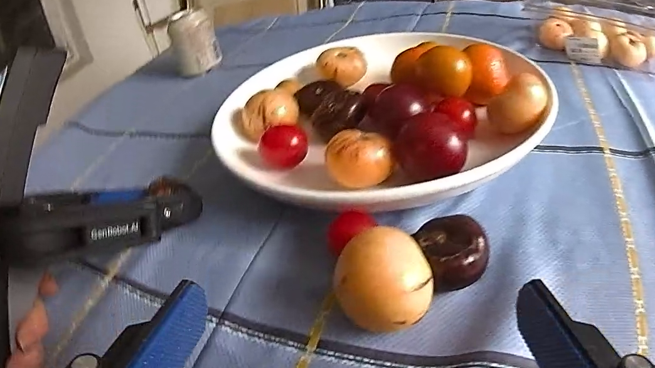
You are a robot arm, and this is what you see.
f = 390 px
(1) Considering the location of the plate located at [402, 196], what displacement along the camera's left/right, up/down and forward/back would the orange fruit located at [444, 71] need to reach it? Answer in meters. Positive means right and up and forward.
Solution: [-0.037, -0.080, -0.066]
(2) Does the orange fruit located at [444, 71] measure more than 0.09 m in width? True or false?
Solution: false
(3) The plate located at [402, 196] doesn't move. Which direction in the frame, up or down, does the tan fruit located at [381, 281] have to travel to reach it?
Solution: up
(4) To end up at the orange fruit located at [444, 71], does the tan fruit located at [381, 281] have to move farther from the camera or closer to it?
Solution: farther
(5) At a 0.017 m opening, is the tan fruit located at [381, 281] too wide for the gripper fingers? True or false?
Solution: true
